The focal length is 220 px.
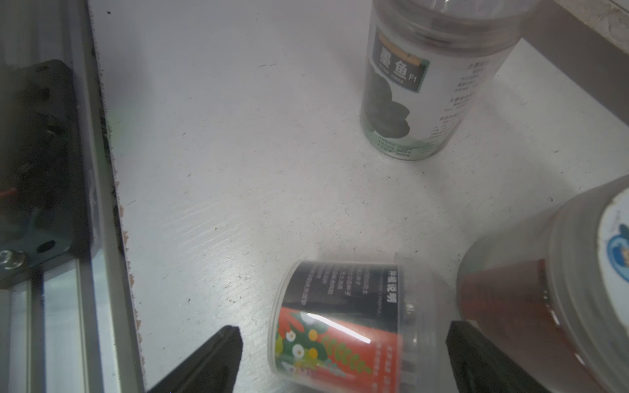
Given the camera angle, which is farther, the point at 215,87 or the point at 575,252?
the point at 215,87

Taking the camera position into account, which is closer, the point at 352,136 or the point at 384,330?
the point at 384,330

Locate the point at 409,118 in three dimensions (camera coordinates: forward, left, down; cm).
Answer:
(13.9, -4.9, -5.2)

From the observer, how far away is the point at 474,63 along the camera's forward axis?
10.6cm

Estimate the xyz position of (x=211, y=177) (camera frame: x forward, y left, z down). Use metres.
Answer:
(0.174, 0.096, -0.021)

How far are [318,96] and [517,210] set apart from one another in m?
0.18

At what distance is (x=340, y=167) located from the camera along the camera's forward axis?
0.18 m

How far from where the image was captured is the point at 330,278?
11.0 centimetres

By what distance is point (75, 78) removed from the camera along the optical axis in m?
0.20

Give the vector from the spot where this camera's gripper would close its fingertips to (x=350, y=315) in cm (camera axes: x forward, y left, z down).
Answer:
(0.1, -0.7, -0.6)

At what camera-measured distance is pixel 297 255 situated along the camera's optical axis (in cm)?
15.3

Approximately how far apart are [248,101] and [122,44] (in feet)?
0.52

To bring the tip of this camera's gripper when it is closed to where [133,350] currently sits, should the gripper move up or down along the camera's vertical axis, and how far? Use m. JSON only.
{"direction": "down", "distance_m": 0.034}

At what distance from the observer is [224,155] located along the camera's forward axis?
18.0 centimetres

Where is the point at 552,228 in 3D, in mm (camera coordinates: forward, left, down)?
(82, -83, 8)

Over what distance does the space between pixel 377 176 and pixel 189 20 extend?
26.5 centimetres

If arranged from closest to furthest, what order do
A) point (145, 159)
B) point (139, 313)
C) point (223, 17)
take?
point (139, 313)
point (145, 159)
point (223, 17)

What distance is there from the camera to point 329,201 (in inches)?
6.55

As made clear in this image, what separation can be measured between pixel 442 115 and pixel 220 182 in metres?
0.16

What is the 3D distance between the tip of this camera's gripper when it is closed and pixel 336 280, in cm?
2.1

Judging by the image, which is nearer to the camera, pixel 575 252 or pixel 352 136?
pixel 575 252

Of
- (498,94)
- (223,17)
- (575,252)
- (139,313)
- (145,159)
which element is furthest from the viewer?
(223,17)

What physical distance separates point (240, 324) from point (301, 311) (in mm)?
64

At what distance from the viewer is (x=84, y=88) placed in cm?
19.8

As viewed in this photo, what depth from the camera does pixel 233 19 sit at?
0.24 meters

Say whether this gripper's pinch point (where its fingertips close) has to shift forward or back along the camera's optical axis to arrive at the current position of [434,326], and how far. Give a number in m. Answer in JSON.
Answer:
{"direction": "forward", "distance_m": 0.043}

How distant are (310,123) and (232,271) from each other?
12.7 centimetres
